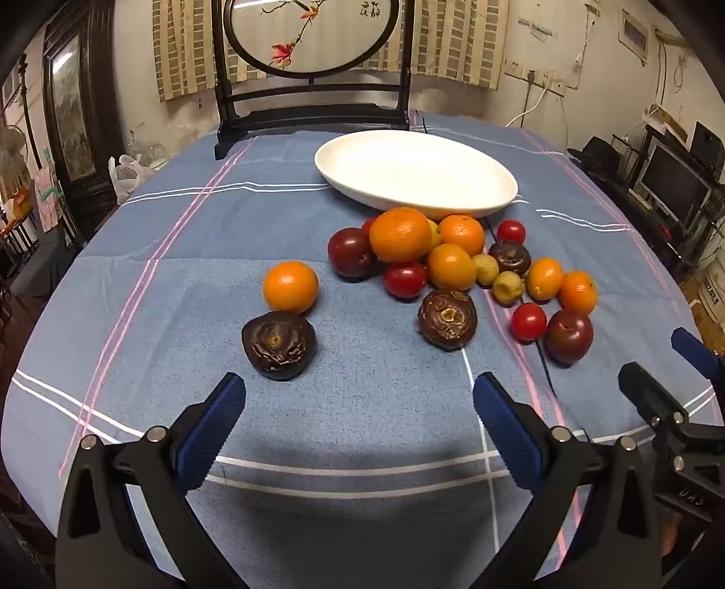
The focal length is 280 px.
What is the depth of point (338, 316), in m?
0.199
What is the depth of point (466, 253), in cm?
20.3
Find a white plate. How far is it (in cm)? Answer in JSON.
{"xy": [384, 168], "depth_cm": 35.4}
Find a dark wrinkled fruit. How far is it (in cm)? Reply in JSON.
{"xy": [277, 340], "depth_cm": 16.2}
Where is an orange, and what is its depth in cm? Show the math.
Position in the image: (290, 283)
Endpoints: (262, 283), (317, 289)
Size in the image = √((317 - 262)² + (289 - 283)²) = 55 px
True size ≈ 3.8 cm
Depth = focal length × true size / size in the image = 280 × 3.8 / 55 = 19.3 cm
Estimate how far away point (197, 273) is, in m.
0.225
